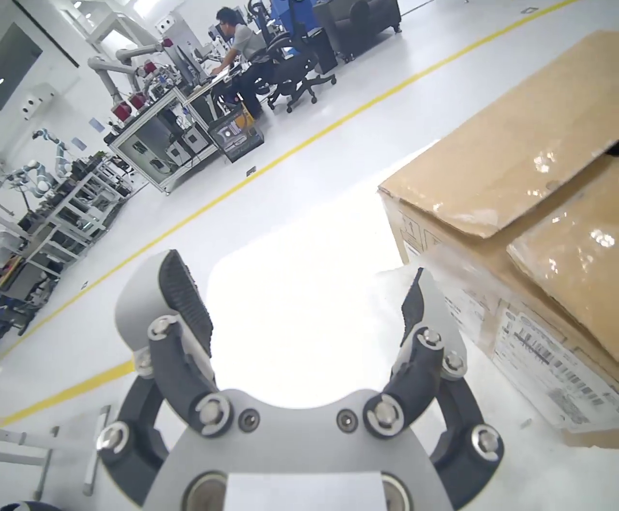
The range offset of pixel (268, 152) beyond pixel (330, 161) is 64 cm.
The depth of pixel (130, 174) minus the depth of pixel (523, 414) comes out to 488 cm.
Taking depth into account, pixel (269, 50) and pixel (240, 67) are 59 cm apart.
The nearer to the camera, of pixel (269, 50) and pixel (240, 67), is pixel (269, 50).
Pixel (130, 190) and pixel (330, 161) are 482 cm apart.
From pixel (268, 152) to pixel (523, 414) it is 260 cm.
Pixel (130, 190) sits 468 cm from the camera.
